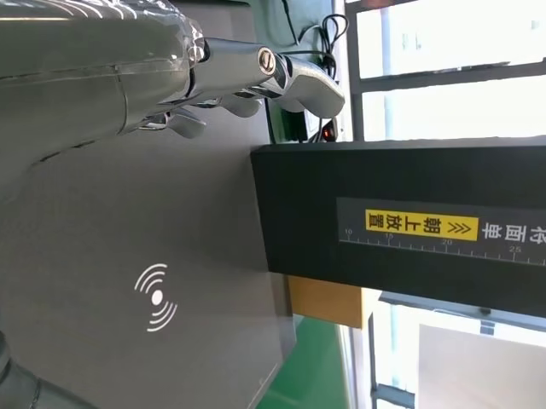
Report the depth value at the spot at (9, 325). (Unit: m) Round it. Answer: about 0.17 m
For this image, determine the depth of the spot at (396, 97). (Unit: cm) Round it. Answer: about 275 cm
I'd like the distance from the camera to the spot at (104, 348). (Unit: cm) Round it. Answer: about 22 cm
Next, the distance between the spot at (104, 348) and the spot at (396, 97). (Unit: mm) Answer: about 2852 mm
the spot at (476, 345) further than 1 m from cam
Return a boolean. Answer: true
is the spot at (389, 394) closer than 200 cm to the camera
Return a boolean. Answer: false
